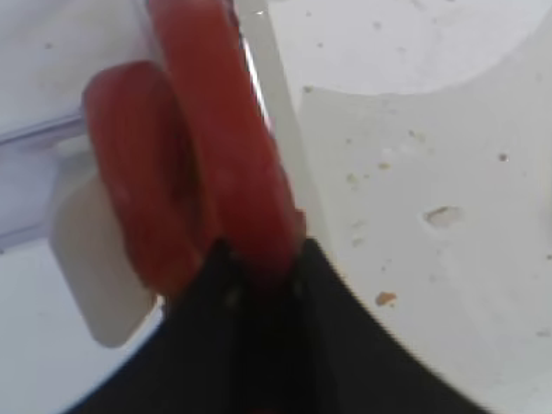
What is the depth value of point (x=496, y=156)? Roughly is fine. Say it as you would aloud. -> Twenty-one centimetres
Check: point (x=457, y=361) nearer than 50 centimetres to camera? -> Yes
Point (x=391, y=114) vs point (x=166, y=162): how much deeper into the scene is the first? Roughly is fine. Say it as you would aloud. -> Six centimetres
Order point (x=342, y=65) and point (x=13, y=362) by distance to the camera: which is closest? -> Point (x=342, y=65)
Along the viewing direction, how far away is point (x=31, y=260)? Roughly is fine. Say it as you would aloud. -> Twenty-one centimetres
